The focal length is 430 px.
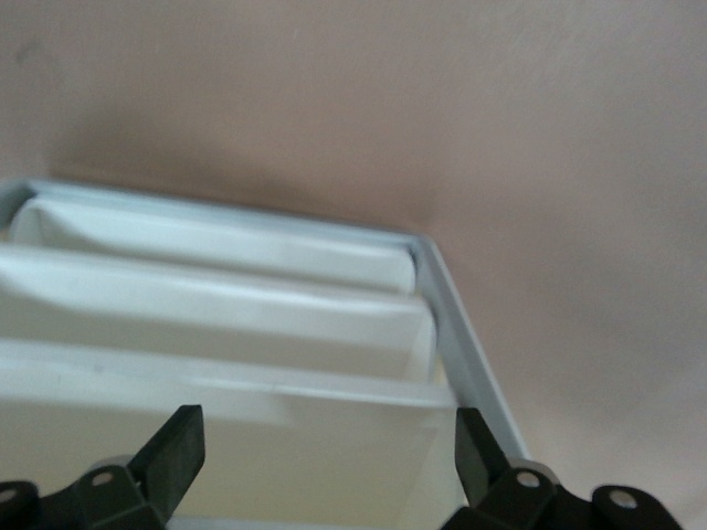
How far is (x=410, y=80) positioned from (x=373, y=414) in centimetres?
19.5

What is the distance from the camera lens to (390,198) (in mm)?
301

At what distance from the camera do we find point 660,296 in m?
0.353

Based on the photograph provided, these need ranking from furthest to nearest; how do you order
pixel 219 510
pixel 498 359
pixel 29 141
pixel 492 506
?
pixel 498 359 > pixel 29 141 > pixel 219 510 > pixel 492 506

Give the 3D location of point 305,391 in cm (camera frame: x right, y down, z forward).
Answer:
(-2.1, 5.1, 17.8)

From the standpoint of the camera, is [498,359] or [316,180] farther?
[498,359]

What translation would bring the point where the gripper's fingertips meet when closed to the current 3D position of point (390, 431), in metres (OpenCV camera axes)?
(0.026, 0.012, 0.031)

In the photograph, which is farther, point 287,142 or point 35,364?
point 287,142

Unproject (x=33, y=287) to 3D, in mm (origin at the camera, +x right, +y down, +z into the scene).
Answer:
(-171, 9, 224)

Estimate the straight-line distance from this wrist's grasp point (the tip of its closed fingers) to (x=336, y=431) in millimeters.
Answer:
31

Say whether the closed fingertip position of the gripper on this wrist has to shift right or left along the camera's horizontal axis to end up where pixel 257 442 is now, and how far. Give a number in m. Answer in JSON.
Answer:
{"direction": "left", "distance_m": 0.035}

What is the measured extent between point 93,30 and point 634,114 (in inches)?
13.12

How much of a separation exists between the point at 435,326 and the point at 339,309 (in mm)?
55

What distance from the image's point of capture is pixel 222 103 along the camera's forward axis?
0.868 ft

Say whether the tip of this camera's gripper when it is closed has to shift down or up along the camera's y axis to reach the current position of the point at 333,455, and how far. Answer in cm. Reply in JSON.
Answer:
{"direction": "down", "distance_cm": 2.6}

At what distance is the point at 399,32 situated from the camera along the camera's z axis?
0.810 feet

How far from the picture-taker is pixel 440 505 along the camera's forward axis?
0.667ft

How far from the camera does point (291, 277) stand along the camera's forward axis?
0.305 metres

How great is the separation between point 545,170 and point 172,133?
0.249 m

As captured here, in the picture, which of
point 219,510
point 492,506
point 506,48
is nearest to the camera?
point 492,506

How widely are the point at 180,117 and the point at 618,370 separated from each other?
423 millimetres

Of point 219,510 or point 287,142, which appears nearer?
point 219,510

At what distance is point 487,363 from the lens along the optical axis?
0.679 ft

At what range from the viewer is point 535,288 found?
345 millimetres

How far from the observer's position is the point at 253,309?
0.237 m

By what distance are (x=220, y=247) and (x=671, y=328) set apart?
1.255 ft

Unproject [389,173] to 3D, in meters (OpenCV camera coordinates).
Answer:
(0.022, -0.065, 0.292)
